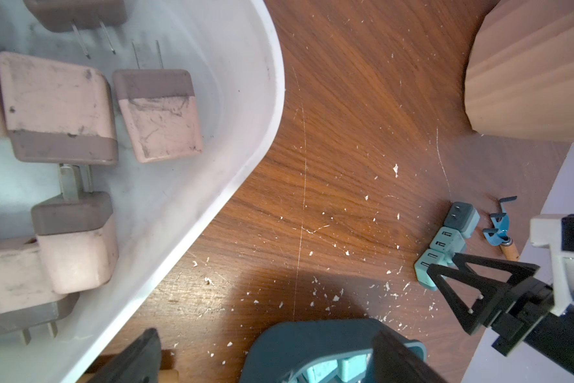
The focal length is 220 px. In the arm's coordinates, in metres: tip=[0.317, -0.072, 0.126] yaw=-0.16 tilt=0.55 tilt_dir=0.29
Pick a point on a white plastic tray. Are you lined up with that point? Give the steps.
White plastic tray: pixel (217, 39)
Where the gripper would land: (205, 241)
Gap right in the image: about 0.012 m
Gap up in the image: about 0.135 m
Image right, in the arm's axes = (cos(yaw), sin(yaw)) = (cos(-0.16), sin(-0.16)) = (0.987, -0.159)
Image up, in the arm's axes = (-sin(yaw), cos(yaw)) = (0.159, 0.987)
Move = gap right * image right + gap up * image up = 0.012 * (0.987, -0.159) + 0.135 * (0.159, 0.987) = (0.033, 0.131) m
Target = tip + move = (0.317, -0.072) + (0.033, 0.131) = (0.350, 0.059) m
Distance to move = sqrt(0.033^2 + 0.131^2) = 0.135 m
Lined up (within 0.02 m)? 0.135 >= 0.02, so no
